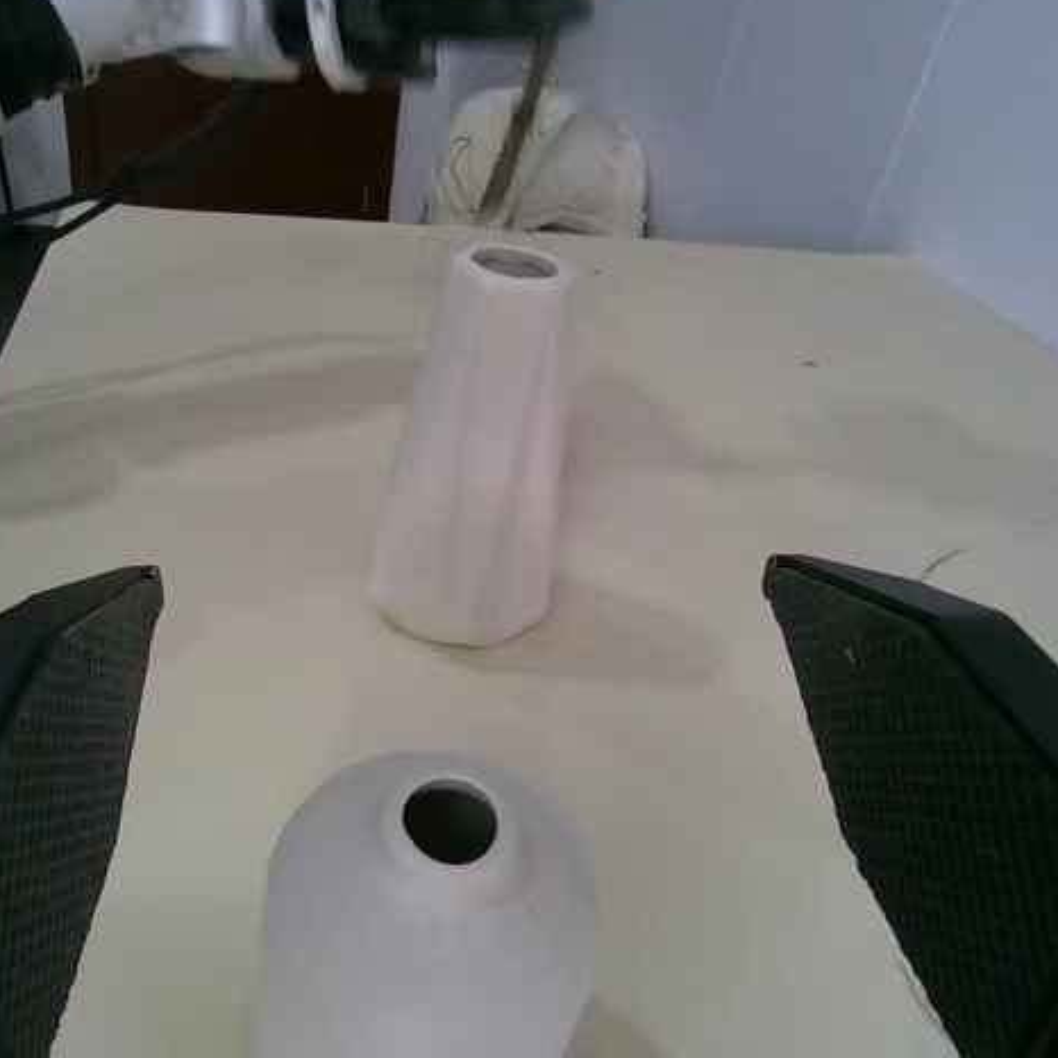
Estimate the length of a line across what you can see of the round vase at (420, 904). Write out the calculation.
Real size ≈ 6.4 cm
Edge pixels: (266, 904), (593, 904)
Apparent size = 593 - 266 = 327 px
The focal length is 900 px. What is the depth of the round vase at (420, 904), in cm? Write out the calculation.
Distance from the camera = focal length · real size / apparent size = 900 · 6.4 / 327 = 17.6 cm
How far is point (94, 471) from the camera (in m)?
0.41
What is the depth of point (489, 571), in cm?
33.2
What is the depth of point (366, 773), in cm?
18.5
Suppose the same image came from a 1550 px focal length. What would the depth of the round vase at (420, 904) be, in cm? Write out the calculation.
Distance from the camera = focal length · real size / apparent size = 1550 · 6.4 / 327 = 30.3 cm
